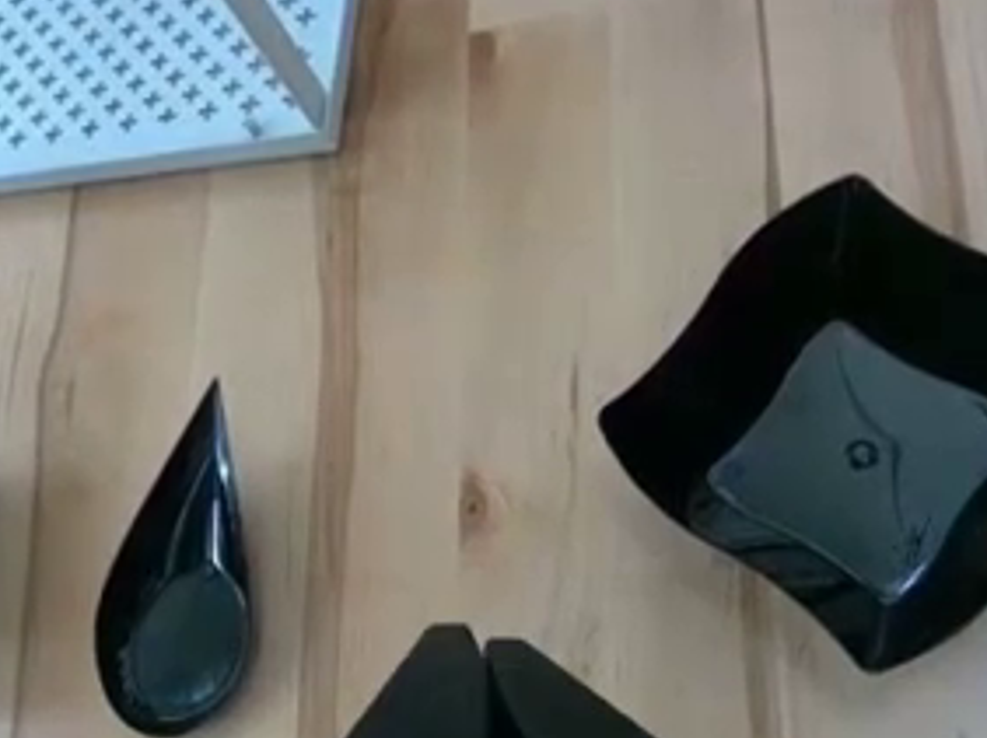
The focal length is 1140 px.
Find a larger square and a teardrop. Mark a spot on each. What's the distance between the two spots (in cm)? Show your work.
Larger square: at (883, 459), depth ≈ 26.4 cm
Teardrop: at (180, 561), depth ≈ 31.6 cm
Gap in the image plane ≈ 17.6 cm
Depth gap = 31.6 - 26.4 = 5.2 cm
Total distance = √(gap in the image plane² + depth gap²) = √(17.6² + 5.2²) = 18.4 cm
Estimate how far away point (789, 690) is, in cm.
26.2
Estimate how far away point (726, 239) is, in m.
0.301
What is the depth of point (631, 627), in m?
0.280
